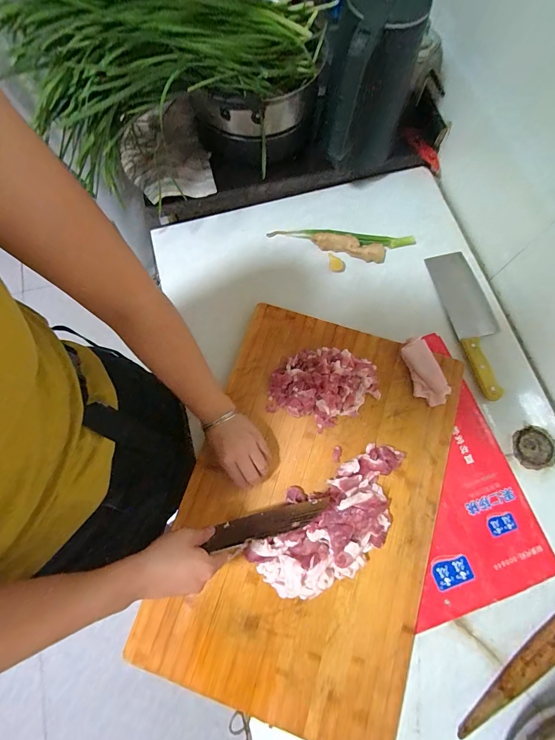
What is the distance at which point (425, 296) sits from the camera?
0.641 metres

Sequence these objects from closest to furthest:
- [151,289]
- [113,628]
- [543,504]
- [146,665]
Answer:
[151,289]
[146,665]
[543,504]
[113,628]

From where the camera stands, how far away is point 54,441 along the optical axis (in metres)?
0.337

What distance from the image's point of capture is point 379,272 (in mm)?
665

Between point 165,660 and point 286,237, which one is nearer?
point 165,660

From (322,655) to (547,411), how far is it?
0.515 m

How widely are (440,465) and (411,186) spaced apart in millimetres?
552

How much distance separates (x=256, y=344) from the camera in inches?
23.42

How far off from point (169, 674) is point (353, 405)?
0.452 metres

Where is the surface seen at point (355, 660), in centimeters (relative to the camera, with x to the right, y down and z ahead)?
(10.5, 39.1, 46.1)

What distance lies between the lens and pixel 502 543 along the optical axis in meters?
0.516

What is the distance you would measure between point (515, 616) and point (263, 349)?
0.542 m

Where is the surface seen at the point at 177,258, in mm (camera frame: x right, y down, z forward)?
(-203, -227, 695)

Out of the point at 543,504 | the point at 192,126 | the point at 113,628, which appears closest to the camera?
the point at 543,504

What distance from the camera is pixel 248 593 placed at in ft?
1.596

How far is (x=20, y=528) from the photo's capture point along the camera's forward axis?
1.077 feet

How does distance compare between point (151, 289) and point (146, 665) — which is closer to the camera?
point (151, 289)

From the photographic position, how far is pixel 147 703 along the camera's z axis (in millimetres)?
1038

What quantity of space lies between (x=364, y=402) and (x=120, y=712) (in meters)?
1.237

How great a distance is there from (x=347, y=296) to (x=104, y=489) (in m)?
0.510

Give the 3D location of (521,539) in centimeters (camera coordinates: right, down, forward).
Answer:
(36.9, 25.7, 51.7)

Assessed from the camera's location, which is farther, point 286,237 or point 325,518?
point 286,237

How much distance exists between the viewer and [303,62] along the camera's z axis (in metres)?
0.587
